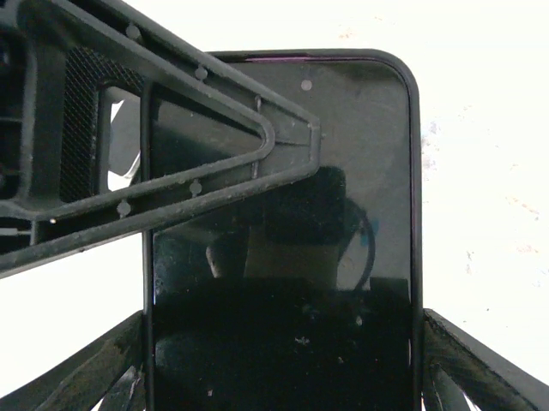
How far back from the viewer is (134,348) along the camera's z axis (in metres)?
0.08

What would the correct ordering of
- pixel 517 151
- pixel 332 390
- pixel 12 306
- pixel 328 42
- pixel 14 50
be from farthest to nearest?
pixel 12 306, pixel 328 42, pixel 517 151, pixel 332 390, pixel 14 50

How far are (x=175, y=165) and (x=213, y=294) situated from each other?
0.04 metres

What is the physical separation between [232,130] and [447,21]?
11.29 inches

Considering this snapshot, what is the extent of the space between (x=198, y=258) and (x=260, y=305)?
21mm

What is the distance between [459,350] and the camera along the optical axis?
0.07m

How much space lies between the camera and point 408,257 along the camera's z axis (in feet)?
0.29

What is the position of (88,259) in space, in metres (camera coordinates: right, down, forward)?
(-0.193, 0.054, 0.340)

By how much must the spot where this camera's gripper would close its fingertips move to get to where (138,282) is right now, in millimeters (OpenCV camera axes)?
(-130, 36, 213)

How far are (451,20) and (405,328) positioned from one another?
297mm

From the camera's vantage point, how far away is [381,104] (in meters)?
0.09

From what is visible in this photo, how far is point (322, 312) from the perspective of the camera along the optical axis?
0.09 metres

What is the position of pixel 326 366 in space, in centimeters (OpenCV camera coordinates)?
(1.3, 4.2, 8.7)

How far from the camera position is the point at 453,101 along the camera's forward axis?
0.26m

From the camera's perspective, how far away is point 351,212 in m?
0.09

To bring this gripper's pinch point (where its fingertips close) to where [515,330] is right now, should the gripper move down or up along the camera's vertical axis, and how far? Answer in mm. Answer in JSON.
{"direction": "down", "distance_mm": 40}

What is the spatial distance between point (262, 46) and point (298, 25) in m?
0.04

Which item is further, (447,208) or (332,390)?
(447,208)

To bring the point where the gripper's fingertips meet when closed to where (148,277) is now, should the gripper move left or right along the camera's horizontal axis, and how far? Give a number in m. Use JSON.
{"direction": "left", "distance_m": 0.036}

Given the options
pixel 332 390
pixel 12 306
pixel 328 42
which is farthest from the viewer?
pixel 12 306

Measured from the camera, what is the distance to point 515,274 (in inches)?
8.19

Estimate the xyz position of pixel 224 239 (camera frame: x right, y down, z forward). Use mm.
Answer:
(-14, 9, 91)

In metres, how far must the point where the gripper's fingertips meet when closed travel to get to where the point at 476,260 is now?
0.18

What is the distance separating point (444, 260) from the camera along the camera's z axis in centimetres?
22.5

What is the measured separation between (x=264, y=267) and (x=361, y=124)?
47 mm

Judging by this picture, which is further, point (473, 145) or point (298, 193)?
point (473, 145)

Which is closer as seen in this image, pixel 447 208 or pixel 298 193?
pixel 298 193
